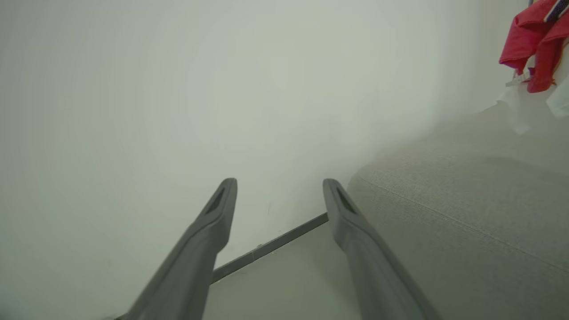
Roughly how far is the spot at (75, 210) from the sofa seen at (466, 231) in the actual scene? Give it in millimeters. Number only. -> 820
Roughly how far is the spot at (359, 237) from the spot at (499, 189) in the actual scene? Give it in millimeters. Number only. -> 489
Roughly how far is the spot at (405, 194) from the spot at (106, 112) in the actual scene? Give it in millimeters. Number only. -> 682
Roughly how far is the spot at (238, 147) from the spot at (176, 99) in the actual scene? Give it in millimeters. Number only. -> 205
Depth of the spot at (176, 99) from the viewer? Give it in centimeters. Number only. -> 52.1
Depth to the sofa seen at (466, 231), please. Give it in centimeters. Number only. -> 35.8
